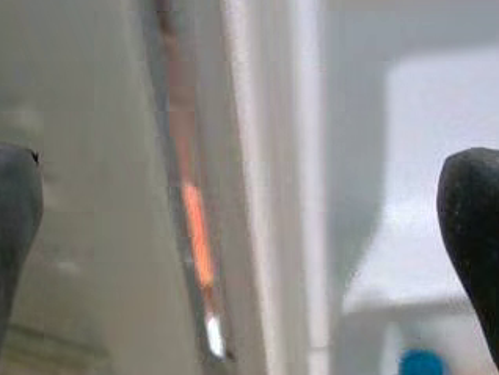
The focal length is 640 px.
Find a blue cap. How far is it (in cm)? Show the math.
Pixel: (422, 371)
Endpoints: (398, 368), (443, 374)
Size in the image = sqrt((443 - 398)^2 + (374 - 368)^2) = 45 px
Actual size ≈ 2.9 cm
Depth = focal length * actual size / size in the image = 640 * 2.9 / 45 = 41.2 cm
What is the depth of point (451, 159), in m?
0.103
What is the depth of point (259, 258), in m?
0.323
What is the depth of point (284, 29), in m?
0.233
